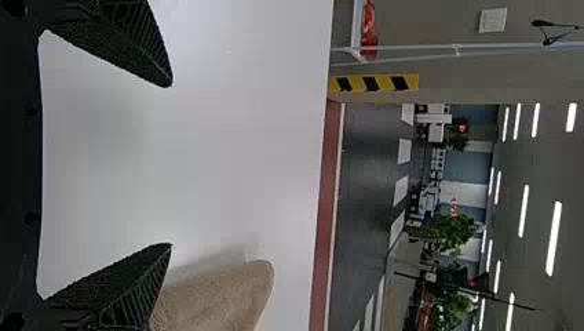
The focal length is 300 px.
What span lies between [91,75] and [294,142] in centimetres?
31.4

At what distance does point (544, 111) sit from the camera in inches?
239.13

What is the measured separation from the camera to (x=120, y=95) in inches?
9.21

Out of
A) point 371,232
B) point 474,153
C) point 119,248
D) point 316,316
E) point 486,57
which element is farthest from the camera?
point 474,153

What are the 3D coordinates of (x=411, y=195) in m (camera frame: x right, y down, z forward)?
(3.529, 0.917, 8.833)

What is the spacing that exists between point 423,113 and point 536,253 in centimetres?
437.5

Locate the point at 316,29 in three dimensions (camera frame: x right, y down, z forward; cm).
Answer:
(4.1, -23.3, 51.5)

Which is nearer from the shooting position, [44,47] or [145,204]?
[44,47]

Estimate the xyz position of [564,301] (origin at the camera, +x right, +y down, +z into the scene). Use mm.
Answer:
(3975, 2005, 4333)

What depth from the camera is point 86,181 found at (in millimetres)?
219

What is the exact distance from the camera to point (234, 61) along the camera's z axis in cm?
34.5

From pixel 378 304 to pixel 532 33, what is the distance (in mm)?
5484

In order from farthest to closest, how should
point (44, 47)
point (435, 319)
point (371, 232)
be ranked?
point (435, 319), point (371, 232), point (44, 47)

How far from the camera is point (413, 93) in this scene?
209.0 centimetres

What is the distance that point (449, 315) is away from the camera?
30.277 ft

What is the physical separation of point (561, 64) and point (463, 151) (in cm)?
1156.3

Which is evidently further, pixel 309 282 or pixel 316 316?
pixel 316 316

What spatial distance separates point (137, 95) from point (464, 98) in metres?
2.427

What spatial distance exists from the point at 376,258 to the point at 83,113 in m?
5.623

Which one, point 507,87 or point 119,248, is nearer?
point 119,248

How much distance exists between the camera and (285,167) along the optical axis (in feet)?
1.554

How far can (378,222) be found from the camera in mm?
5098

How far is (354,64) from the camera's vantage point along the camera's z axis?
2.013 m
